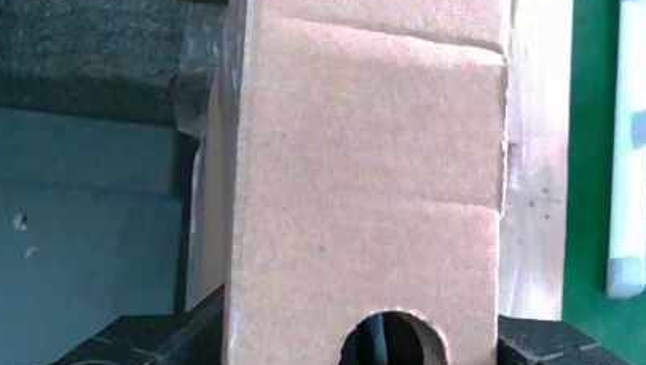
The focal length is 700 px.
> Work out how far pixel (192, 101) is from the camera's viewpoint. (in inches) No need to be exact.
14
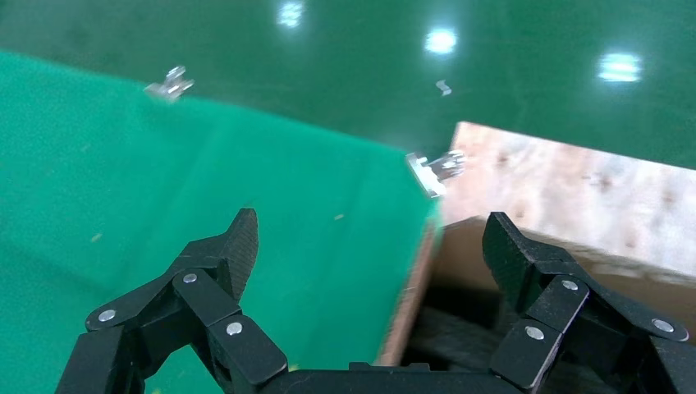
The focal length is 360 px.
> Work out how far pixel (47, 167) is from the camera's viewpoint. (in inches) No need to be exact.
25
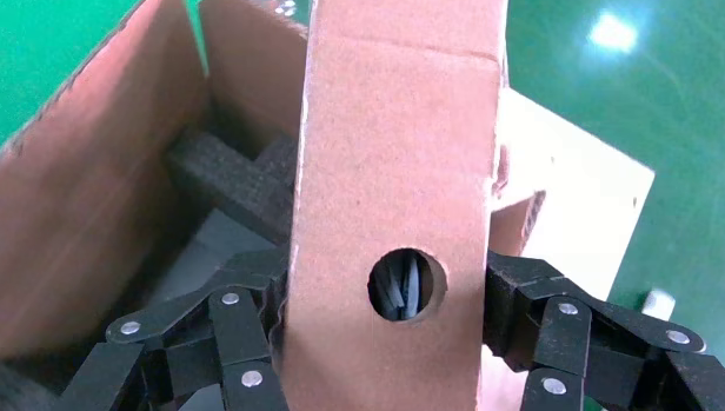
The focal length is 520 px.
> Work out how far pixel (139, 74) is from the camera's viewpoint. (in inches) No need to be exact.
14
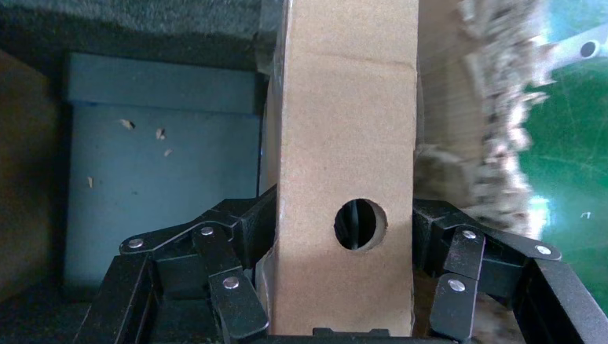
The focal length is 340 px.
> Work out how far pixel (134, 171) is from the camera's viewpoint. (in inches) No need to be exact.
13
